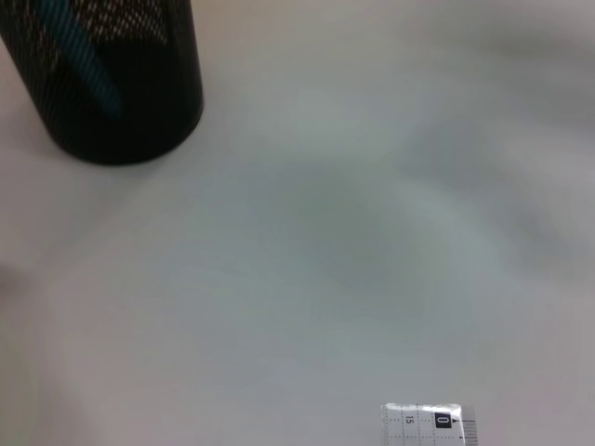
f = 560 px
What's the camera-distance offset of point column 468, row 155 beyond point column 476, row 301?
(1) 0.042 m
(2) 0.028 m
(1) 0.042 m
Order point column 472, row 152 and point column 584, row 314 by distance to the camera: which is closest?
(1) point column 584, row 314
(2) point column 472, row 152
(1) point column 584, row 314
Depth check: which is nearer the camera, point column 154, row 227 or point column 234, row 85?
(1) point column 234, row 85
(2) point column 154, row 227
(2) point column 154, row 227
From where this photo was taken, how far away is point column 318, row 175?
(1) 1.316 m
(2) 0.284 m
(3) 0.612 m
(2) 0.284 m
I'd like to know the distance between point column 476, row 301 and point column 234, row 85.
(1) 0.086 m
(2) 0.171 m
(2) 0.171 m
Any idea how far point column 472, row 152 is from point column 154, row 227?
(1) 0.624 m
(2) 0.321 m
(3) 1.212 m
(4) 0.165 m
(4) 0.165 m
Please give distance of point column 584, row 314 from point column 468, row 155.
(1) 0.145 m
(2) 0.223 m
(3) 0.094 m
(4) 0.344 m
(3) 0.094 m
